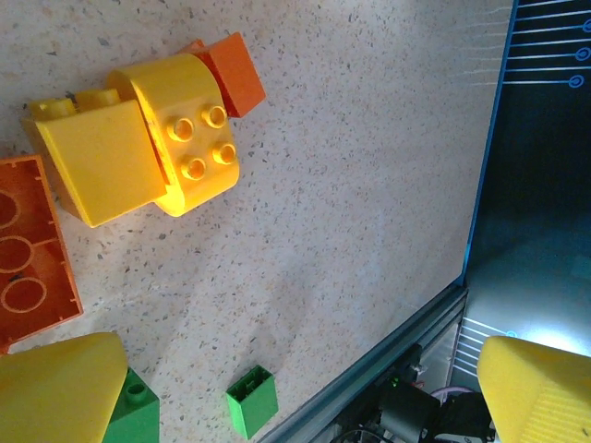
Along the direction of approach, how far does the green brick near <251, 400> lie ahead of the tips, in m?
0.094 m
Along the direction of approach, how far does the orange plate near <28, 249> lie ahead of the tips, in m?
0.036 m
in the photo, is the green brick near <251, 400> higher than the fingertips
no
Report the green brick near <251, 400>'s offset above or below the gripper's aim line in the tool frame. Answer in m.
0.147 m down
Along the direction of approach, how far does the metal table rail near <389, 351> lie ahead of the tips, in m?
0.260 m
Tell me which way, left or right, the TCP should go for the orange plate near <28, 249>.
left
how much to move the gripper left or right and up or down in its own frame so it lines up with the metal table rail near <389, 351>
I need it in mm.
111 mm right; 275 mm down
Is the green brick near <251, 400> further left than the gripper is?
yes
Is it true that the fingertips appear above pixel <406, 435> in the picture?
yes
